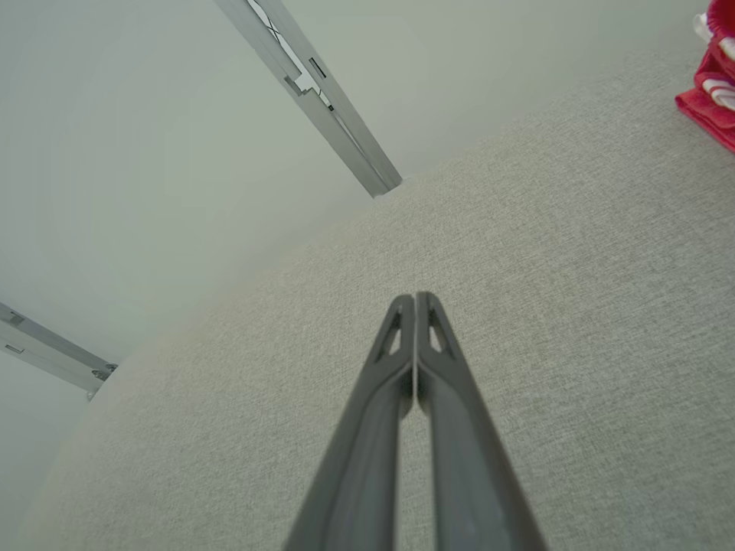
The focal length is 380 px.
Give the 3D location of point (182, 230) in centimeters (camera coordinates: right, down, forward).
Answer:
(-40.1, -9.8, 85.4)

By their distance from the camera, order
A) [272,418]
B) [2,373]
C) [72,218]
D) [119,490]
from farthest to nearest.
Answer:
[2,373], [72,218], [119,490], [272,418]

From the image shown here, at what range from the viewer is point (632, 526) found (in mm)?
131

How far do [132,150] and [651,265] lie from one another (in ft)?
2.761

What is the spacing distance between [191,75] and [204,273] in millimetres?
445

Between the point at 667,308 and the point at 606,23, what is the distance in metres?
0.608

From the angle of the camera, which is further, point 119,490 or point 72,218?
point 72,218

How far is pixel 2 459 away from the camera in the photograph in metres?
0.992

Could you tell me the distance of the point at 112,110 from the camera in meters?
0.692

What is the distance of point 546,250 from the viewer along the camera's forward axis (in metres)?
0.230

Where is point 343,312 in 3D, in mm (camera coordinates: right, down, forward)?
(-20, 31, 316)

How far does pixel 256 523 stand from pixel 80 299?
1.020m

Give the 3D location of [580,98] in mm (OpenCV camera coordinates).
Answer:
(198, -166, 332)

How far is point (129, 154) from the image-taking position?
2.443ft

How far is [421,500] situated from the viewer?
0.183 meters

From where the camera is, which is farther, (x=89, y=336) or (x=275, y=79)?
(x=89, y=336)

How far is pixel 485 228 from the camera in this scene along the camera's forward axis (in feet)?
0.915

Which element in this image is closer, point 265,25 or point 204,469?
point 204,469

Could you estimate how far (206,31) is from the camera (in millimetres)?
601

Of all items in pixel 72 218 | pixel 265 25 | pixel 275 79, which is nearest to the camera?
pixel 265 25

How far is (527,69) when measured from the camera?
60.1 cm

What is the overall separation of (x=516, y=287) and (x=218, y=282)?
33.38 inches

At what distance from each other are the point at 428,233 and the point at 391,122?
429mm
